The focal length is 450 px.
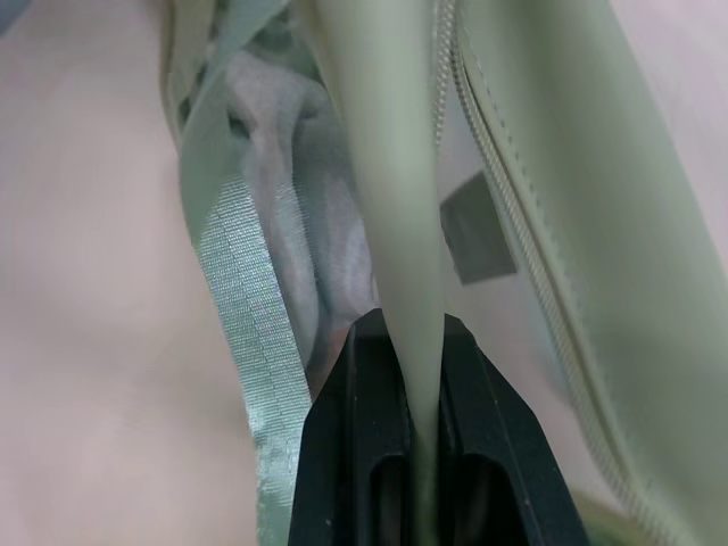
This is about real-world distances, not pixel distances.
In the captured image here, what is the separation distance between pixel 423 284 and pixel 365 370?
0.050 ft

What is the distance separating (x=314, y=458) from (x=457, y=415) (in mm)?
20

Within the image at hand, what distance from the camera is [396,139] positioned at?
62 mm

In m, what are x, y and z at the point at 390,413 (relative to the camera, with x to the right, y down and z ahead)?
(0.005, 0.020, 0.062)

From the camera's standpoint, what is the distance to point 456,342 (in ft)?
0.23

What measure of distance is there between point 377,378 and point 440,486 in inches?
0.72

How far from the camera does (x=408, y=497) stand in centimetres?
6.7

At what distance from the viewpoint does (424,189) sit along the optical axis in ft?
0.21

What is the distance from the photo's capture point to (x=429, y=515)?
6.7cm

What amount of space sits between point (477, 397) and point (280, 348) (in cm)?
5.2

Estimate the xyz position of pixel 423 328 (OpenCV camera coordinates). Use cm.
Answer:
(1.0, 0.8, 6.8)

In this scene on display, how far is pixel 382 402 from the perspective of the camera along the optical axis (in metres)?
0.06

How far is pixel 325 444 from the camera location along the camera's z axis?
0.06 metres

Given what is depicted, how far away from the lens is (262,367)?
0.10 m

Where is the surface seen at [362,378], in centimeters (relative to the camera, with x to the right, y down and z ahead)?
(0.1, 1.5, 6.6)

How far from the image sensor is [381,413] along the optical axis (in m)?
0.06

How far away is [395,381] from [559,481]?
0.99 inches
